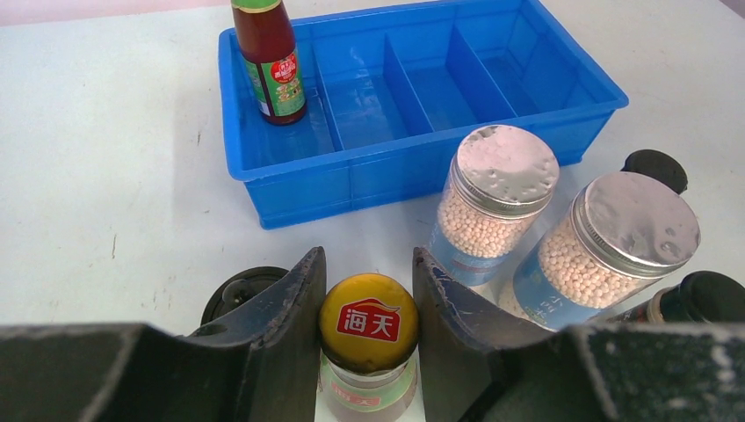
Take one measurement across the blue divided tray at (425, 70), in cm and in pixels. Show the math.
Real span ≈ 34.9 cm
Edge pixels: (224, 132), (609, 78)
Apparent span = √((609 - 224)² + (132 - 78)²) = 389 px
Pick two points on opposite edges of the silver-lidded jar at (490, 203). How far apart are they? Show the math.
Real span ≈ 5.7 cm
Edge pixels: (449, 173), (526, 230)
Apparent span = √((526 - 449)² + (230 - 173)²) = 96 px
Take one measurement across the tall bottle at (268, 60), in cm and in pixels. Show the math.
Real span ≈ 4.8 cm
Edge pixels: (246, 65), (297, 54)
Apparent span = √((297 - 246)² + (65 - 54)²) = 52 px
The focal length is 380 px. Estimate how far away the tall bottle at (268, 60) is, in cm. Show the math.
Distance from the camera = focal length · real span / apparent span = 380 · 4.8 / 52 = 35.1 cm
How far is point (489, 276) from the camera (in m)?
0.28
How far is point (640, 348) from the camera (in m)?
0.03
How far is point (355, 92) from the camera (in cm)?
44.6
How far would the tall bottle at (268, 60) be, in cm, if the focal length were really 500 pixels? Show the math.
Distance from the camera = focal length · real span / apparent span = 500 · 4.8 / 52 = 46.2 cm
